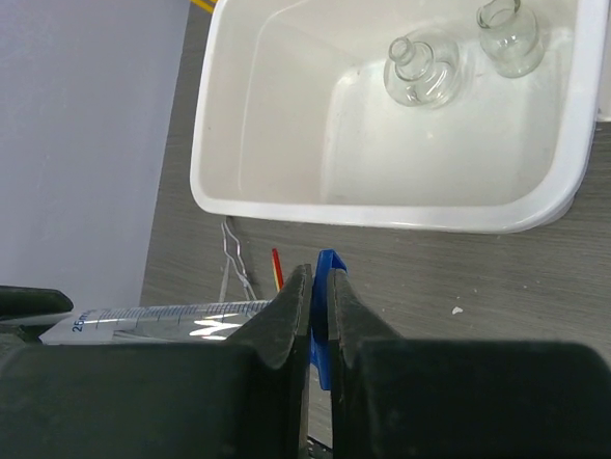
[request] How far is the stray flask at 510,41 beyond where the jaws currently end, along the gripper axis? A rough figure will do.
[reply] 258 millimetres forward.
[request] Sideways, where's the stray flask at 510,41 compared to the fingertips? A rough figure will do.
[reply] Maybe 158 millimetres to the right.
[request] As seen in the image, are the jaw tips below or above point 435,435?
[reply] In the image, the jaw tips are above point 435,435.
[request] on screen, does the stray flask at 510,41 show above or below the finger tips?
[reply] In the shot, the stray flask at 510,41 is above the finger tips.
